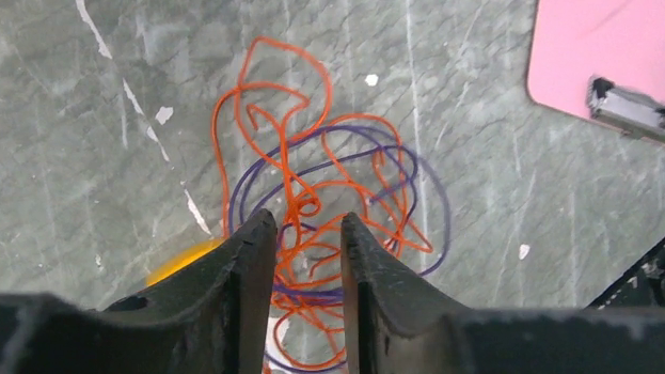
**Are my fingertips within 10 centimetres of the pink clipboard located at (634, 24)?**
no

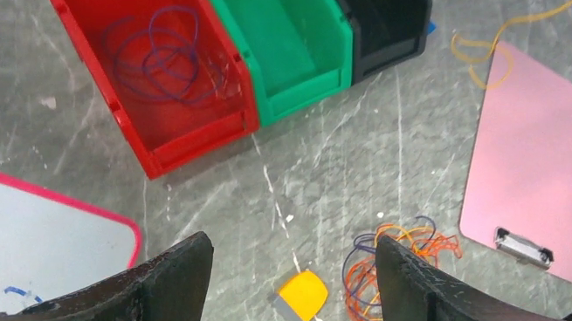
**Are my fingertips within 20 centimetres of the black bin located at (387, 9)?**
no

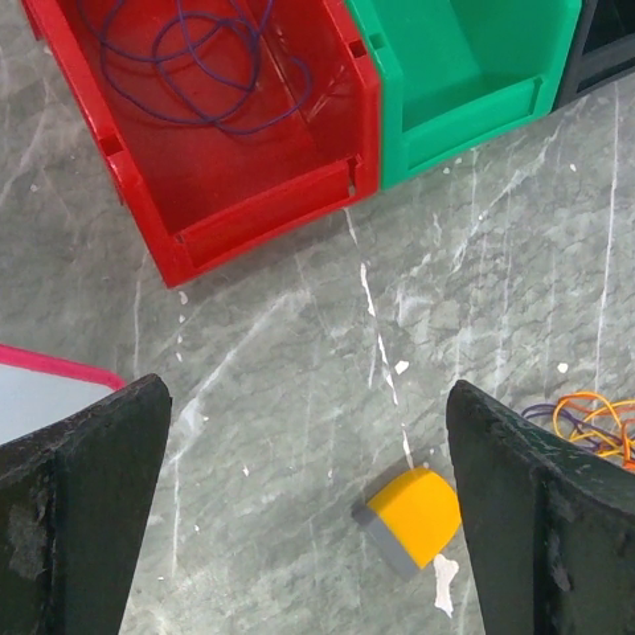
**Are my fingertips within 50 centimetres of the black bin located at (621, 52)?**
yes

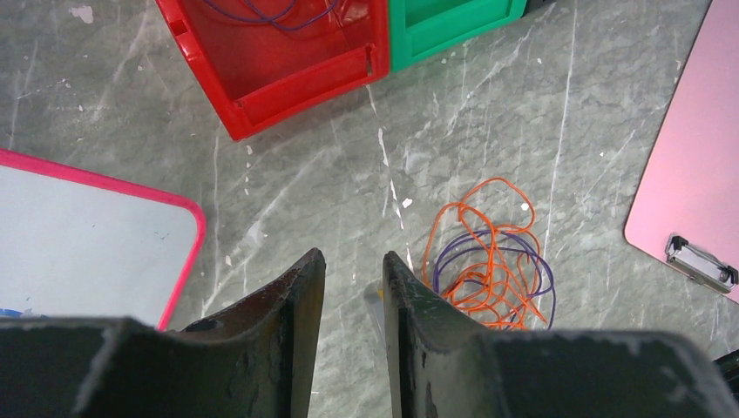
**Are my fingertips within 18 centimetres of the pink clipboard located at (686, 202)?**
no

